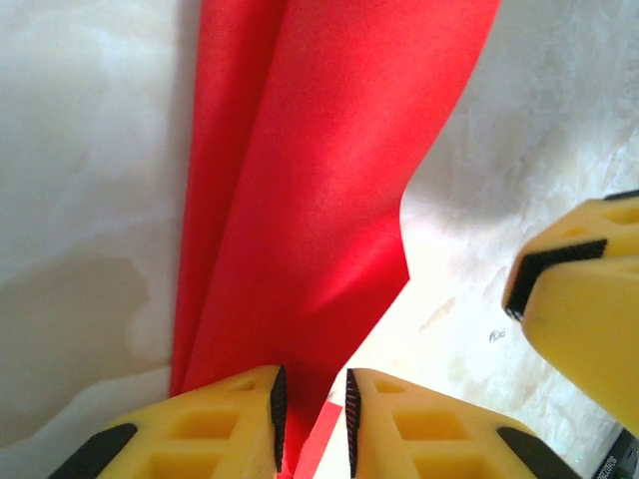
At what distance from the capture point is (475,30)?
0.113 meters

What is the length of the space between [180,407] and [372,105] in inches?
3.04

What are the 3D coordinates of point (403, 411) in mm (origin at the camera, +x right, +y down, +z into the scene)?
(16, 30, 70)

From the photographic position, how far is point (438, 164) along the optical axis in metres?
0.120

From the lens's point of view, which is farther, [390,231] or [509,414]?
[509,414]

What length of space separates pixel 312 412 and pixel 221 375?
29 mm

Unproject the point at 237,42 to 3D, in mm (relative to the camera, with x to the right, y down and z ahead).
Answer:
(-14, -37, 73)

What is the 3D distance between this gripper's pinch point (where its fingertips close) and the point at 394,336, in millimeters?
38

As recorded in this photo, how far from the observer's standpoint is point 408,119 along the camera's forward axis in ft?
0.343

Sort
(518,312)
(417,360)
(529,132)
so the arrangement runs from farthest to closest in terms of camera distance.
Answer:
(529,132), (417,360), (518,312)

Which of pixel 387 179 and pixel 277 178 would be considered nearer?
pixel 277 178

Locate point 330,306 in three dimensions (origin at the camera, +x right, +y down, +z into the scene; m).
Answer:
(0.005, 0.016, 0.098)

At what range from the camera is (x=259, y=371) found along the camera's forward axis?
0.280 ft

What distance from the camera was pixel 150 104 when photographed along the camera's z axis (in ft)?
0.219

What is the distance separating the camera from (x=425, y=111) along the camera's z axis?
108 millimetres

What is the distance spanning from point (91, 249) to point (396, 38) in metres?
0.081

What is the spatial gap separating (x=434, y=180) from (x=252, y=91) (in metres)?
0.067

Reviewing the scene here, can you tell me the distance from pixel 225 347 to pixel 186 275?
0.018 m

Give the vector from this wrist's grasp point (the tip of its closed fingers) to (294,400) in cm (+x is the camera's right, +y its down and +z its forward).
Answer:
(-0.5, 0.4, 0.2)

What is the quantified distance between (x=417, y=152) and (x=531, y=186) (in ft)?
0.265

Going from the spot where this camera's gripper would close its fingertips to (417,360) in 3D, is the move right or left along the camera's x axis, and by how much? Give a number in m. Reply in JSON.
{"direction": "right", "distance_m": 0.035}

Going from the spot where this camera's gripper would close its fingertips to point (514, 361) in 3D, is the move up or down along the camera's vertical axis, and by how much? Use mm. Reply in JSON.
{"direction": "down", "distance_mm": 22}

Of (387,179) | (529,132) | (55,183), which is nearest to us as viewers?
(55,183)

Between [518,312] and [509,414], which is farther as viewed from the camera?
[509,414]

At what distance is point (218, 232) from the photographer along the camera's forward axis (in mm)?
77

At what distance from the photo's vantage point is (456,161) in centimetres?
12.6

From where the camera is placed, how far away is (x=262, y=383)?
0.080m
